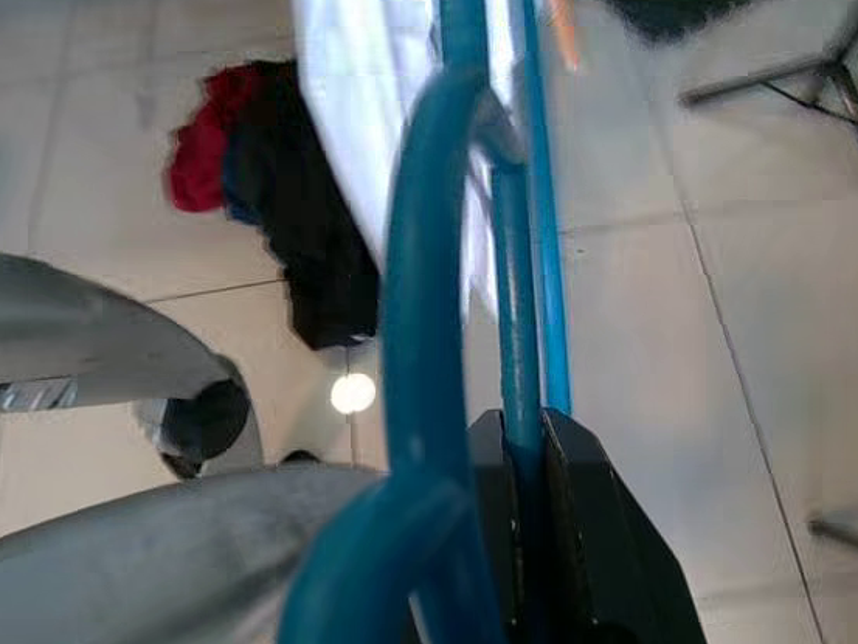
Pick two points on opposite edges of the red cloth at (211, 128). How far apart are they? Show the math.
True size: about 25.0 cm
Edge pixels: (186, 209), (231, 67)
Size in pixels = sqrt((231 - 186)^2 + (209 - 67)^2) = 149 px
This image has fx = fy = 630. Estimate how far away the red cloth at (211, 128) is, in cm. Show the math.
Distance = focal length * true size / size in pixels = 630 * 25.0 / 149 = 105.7 cm
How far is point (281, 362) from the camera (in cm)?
95.6
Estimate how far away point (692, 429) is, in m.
0.85
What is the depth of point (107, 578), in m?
0.27
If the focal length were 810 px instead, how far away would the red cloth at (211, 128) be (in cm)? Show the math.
Distance = focal length * true size / size in pixels = 810 * 25.0 / 149 = 135.9 cm
